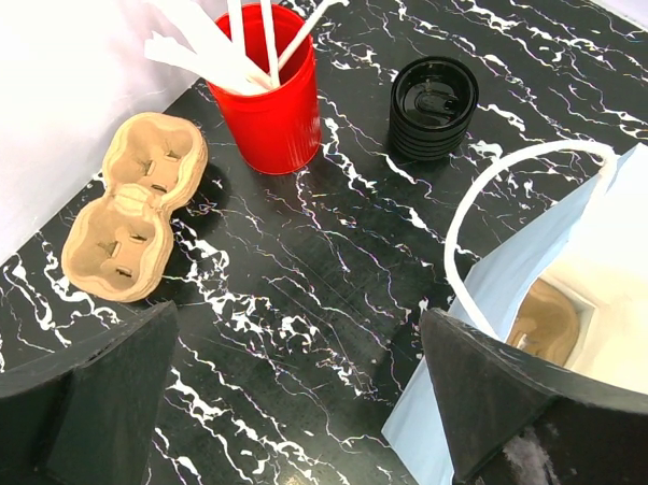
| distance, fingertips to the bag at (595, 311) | 36.6 cm. |
